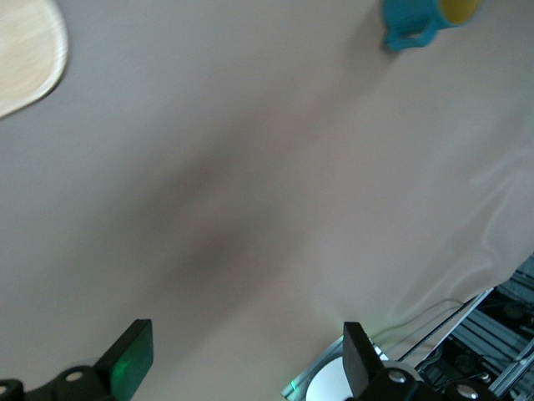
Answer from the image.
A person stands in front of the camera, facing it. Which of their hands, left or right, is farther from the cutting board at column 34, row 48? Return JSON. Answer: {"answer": "left"}
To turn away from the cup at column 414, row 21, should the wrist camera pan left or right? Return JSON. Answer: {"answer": "left"}
